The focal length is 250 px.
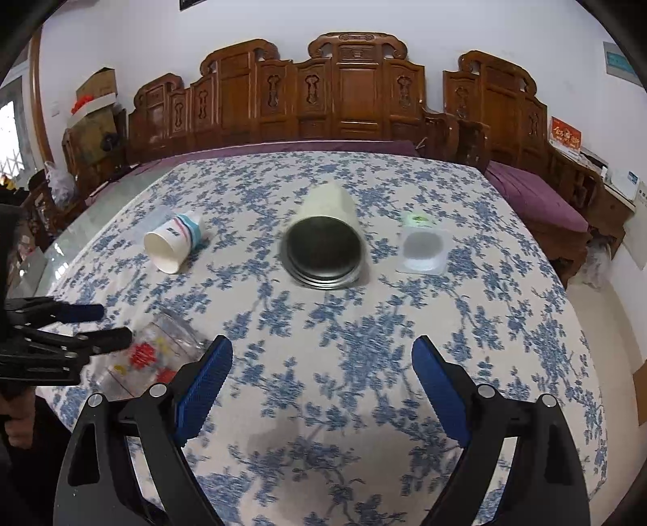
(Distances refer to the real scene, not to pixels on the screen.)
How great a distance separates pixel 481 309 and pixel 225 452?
0.978 feet

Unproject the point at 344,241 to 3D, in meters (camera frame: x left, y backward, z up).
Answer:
(-0.026, -0.279, 0.035)

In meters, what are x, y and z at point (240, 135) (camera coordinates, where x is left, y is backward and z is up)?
(0.477, -1.241, 0.804)

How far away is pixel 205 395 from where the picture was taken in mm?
80

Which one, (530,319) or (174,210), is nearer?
(530,319)

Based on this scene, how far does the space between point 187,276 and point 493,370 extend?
1.263 ft

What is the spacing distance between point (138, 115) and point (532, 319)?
2.32m

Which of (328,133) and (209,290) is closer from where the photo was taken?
(209,290)

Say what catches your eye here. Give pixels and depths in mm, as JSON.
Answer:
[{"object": "small plastic cup", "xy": [422, 247], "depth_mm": 272}, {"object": "cream metal tumbler", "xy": [325, 247], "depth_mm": 284}, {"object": "white paper cup", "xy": [172, 243], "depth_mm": 284}]

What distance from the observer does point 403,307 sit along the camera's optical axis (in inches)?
10.13

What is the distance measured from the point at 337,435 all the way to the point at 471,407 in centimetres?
13.8

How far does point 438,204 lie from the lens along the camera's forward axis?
0.42m

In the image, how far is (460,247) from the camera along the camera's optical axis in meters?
0.33

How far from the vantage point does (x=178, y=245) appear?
0.29 metres

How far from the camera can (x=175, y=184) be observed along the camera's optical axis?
579 mm

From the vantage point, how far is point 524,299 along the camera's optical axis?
0.812ft

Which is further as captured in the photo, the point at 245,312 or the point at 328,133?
the point at 328,133

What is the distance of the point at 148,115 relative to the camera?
1.22 metres
